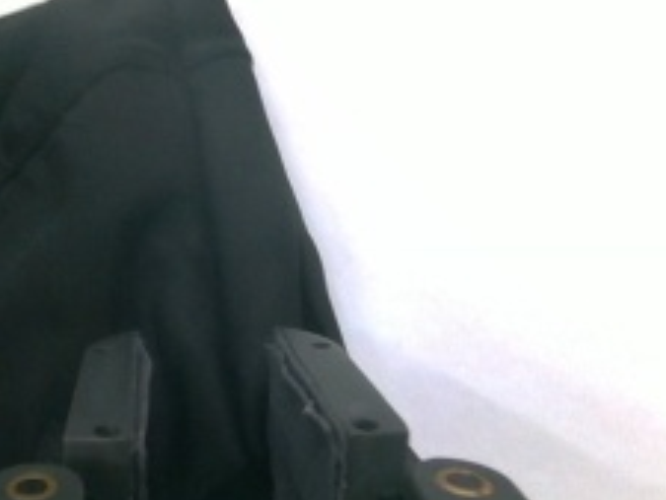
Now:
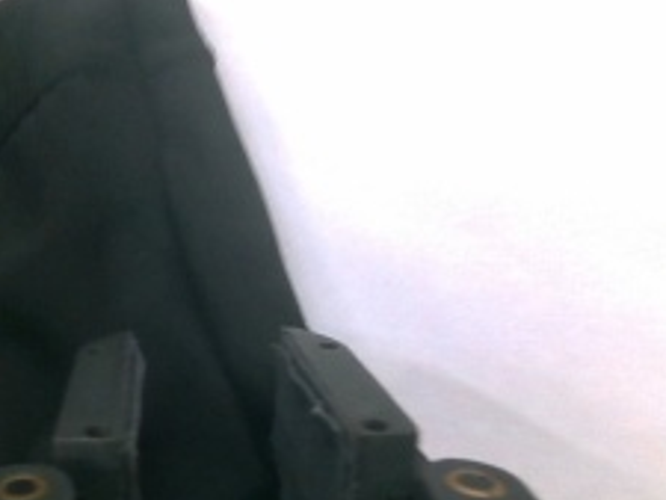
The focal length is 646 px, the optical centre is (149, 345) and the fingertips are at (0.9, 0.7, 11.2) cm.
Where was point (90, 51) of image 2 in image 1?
[132, 48]
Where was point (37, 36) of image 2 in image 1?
[80, 35]
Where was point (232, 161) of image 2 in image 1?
[264, 157]
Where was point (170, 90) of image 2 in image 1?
[208, 84]
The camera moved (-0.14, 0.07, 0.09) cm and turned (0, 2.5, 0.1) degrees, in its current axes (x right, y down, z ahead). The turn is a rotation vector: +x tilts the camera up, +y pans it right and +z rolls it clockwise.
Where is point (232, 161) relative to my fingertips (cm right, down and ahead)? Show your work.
Match in image 1: (264, 157)
Lens distortion: small
Without the rotation = (264, 157) rotated by (0, -2.5, -0.1) degrees = (235, 158)
Disparity in x = 235 - 232 = 3 px, too small to triangulate
Depth by eye: about 14.1 cm
Right of the camera = (x - centre x) * depth / focal length = (232 - 149) * 14.1 / 646 = 1.8 cm
Down from the camera = (y - centre y) * depth / focal length = (161 - 345) * 14.1 / 646 = -4.0 cm
Offset = (right, down, depth) - fingertips = (1.8, -4.0, 14.1) - (0.9, 0.7, 11.2) = (0.9, -4.7, 2.9) cm
If I closed now, would that point be between the fingertips? no
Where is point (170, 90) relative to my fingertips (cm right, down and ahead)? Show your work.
Match in image 1: (208, 84)
Lens distortion: small
Without the rotation = (208, 84) rotated by (0, -2.5, -0.1) degrees = (179, 85)
Disparity in x = 179 - 170 = 9 px, too small to triangulate
Depth by eye: about 15.8 cm
Right of the camera = (x - centre x) * depth / focal length = (170 - 149) * 15.8 / 646 = 0.5 cm
Down from the camera = (y - centre y) * depth / focal length = (90 - 345) * 15.8 / 646 = -6.2 cm
Offset = (right, down, depth) - fingertips = (0.5, -6.2, 15.8) - (0.9, 0.7, 11.2) = (-0.4, -6.9, 4.6) cm
If I closed now, would that point be between the fingertips? no
